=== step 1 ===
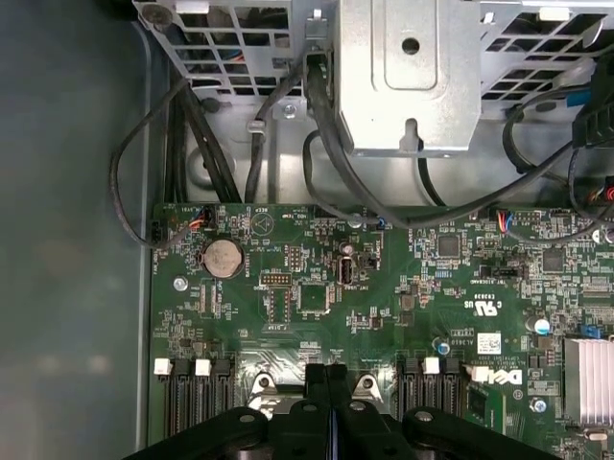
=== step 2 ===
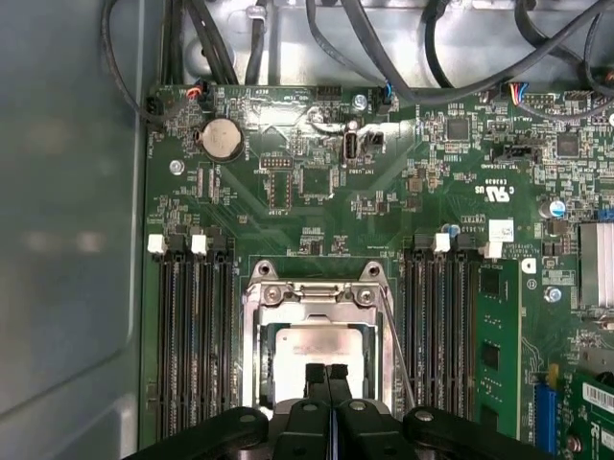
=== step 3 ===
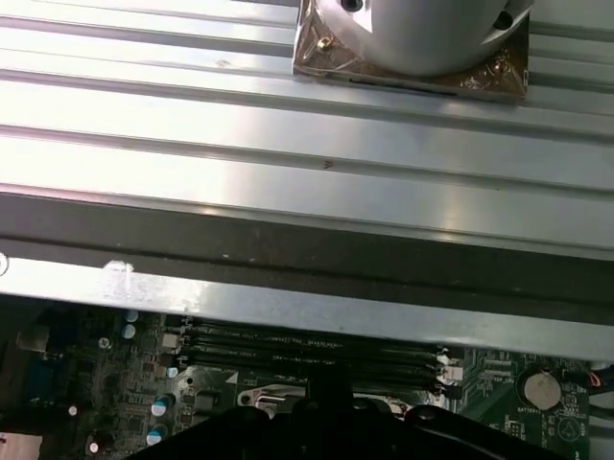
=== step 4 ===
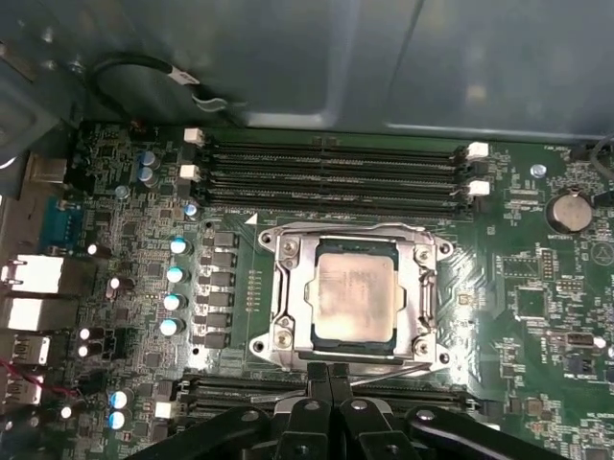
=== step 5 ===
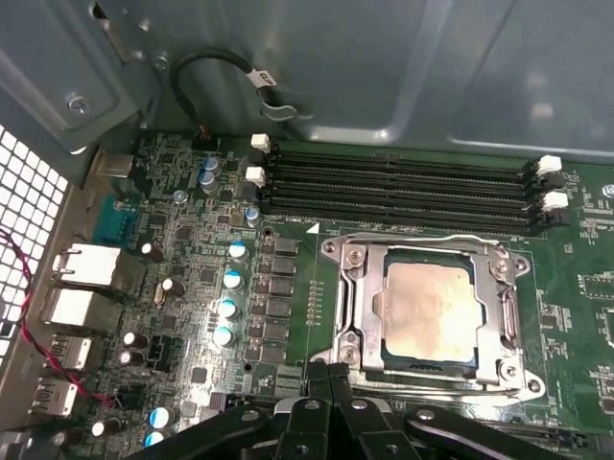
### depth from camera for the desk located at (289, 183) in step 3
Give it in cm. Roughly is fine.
25 centimeters

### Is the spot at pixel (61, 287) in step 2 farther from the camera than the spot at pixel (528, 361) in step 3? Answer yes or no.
no

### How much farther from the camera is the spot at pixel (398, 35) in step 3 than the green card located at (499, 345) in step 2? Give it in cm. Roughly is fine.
6 centimeters

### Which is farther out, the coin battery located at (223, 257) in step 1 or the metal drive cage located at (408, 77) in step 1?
the coin battery

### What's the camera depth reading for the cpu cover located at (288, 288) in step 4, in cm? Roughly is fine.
19 centimeters

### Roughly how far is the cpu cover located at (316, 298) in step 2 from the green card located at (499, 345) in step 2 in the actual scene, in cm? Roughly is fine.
9 centimeters

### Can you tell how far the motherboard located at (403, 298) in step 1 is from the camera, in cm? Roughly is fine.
20 centimeters

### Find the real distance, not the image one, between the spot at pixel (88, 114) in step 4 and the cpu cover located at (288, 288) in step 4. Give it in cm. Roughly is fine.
15 centimeters

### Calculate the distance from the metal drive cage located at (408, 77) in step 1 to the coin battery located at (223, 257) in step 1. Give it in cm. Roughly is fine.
13 centimeters

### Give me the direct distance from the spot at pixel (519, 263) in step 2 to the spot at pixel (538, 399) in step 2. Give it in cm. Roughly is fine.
8 centimeters

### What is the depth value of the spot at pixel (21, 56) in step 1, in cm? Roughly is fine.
11 centimeters

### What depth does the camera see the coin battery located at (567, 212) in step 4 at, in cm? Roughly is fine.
20 centimeters

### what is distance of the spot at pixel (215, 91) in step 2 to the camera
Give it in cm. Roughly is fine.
20 centimeters

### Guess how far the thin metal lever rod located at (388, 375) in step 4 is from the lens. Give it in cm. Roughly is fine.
19 centimeters

